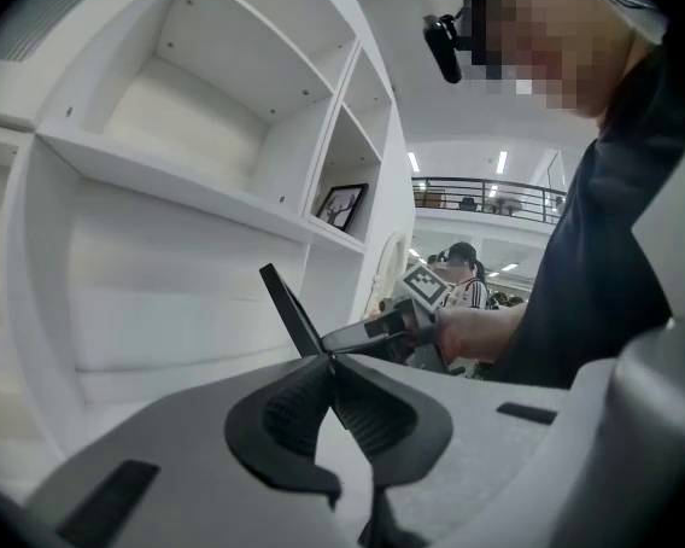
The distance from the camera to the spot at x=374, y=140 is 0.58 meters.
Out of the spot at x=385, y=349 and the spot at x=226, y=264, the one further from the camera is the spot at x=226, y=264.
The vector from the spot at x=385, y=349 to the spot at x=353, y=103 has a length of 0.89 meters.
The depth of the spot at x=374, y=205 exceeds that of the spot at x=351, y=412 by 0.47 meters.
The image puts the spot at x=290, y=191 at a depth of 0.34 meters.
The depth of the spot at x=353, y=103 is 0.59 meters.
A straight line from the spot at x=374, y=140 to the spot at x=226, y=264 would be 0.66 meters long.
